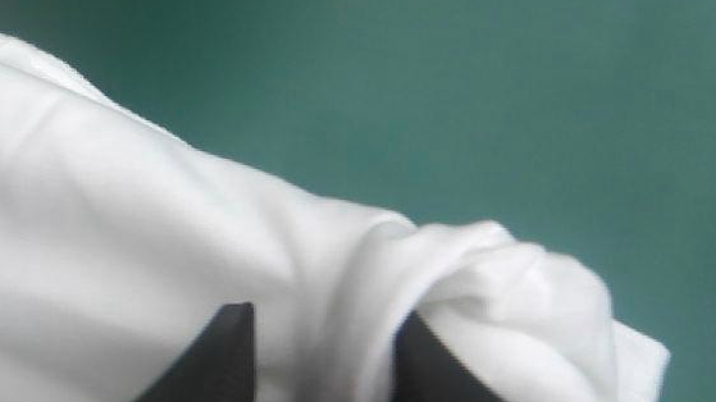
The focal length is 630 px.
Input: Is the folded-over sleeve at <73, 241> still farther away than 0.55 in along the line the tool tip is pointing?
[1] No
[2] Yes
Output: [2] Yes
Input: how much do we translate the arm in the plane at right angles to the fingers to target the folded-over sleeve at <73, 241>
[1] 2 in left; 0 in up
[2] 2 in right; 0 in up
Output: [1] 2 in left; 0 in up
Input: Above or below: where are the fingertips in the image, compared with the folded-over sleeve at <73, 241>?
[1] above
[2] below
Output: [2] below
